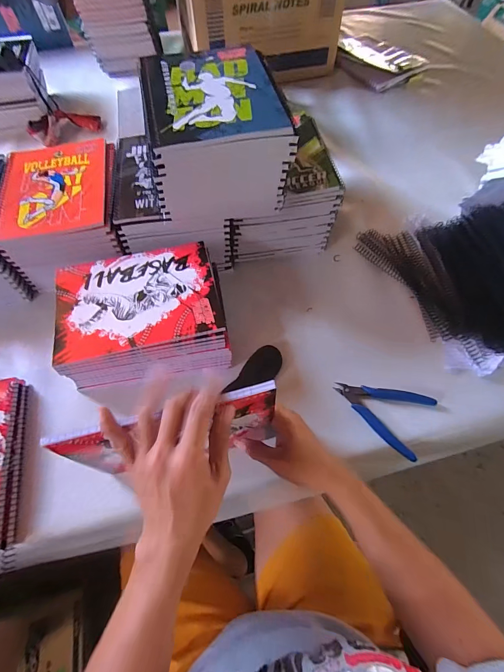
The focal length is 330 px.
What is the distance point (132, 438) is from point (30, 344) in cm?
33.3

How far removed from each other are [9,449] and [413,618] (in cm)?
45.9

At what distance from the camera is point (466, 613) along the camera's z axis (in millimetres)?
281

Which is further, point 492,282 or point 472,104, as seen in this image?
point 472,104

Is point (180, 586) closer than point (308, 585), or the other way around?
point (180, 586)

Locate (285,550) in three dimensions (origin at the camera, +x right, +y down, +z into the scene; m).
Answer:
(0.050, 0.317, 0.485)

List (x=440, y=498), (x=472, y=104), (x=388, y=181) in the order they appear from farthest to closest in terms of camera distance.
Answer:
1. (x=440, y=498)
2. (x=472, y=104)
3. (x=388, y=181)

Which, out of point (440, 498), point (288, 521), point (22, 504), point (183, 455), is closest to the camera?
point (183, 455)

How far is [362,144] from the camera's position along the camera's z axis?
697 millimetres

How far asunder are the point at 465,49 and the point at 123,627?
1298 mm

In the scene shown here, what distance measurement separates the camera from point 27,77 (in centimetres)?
65.6

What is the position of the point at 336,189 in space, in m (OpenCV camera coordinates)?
(0.121, -0.208, 0.466)

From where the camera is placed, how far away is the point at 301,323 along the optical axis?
0.490 metres

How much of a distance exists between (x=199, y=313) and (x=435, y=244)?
401 mm

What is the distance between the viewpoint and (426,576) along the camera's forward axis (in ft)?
0.970

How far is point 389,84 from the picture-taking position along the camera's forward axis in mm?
770

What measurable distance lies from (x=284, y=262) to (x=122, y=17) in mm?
695

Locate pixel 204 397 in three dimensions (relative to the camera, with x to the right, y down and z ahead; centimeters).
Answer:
(-4.0, 5.2, 27.6)

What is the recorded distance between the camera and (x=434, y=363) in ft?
1.469

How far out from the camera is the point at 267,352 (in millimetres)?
529

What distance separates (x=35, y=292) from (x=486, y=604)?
1.384 metres

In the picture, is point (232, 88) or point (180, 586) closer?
point (180, 586)

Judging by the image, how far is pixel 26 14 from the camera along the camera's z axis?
81.1 cm
